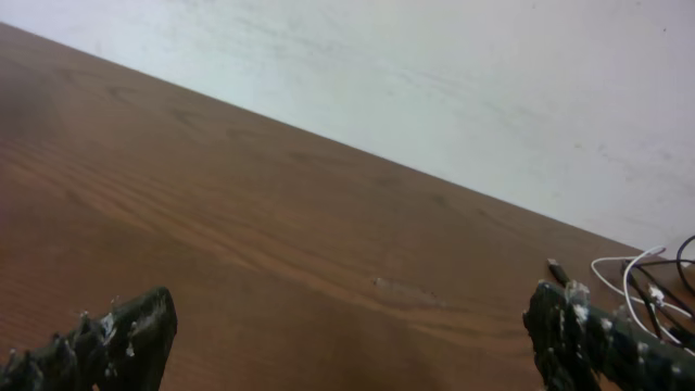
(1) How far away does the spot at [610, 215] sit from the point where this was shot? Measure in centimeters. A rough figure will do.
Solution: The spot at [610, 215] sits about 60 cm away.
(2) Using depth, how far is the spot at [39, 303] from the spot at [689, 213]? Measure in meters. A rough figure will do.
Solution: ~0.84 m
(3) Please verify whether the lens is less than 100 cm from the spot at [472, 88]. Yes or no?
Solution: yes
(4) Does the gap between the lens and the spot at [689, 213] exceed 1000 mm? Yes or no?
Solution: no
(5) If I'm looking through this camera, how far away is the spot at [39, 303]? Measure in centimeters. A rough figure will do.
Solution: Approximately 24 cm.
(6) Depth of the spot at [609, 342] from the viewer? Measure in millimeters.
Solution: Roughly 67 mm.
